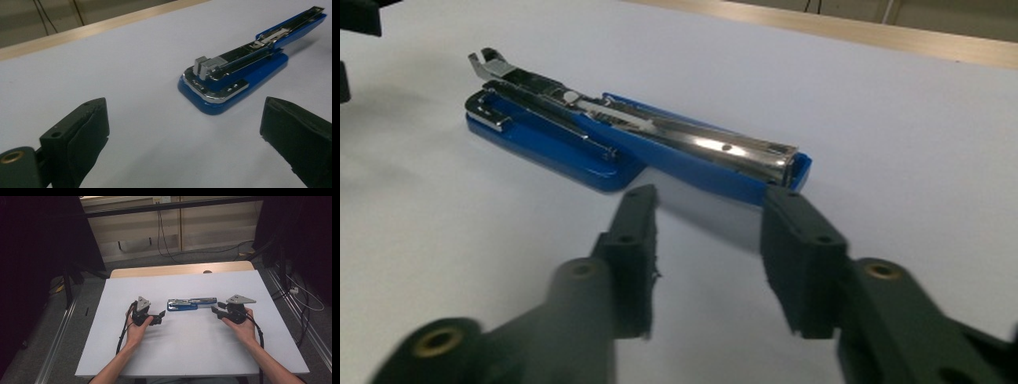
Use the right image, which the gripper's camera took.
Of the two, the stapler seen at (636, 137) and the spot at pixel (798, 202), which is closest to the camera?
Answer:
The spot at pixel (798, 202), I think.
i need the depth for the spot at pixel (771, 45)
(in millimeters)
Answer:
Roughly 277 millimeters from the viewpoint.
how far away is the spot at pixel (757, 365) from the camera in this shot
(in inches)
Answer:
I'd say 4.7 inches.
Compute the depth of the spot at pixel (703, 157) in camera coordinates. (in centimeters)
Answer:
14.2 centimeters, roughly.
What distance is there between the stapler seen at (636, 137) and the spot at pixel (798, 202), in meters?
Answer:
That's roughly 0.089 meters.
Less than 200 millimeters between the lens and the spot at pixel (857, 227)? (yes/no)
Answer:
Yes.
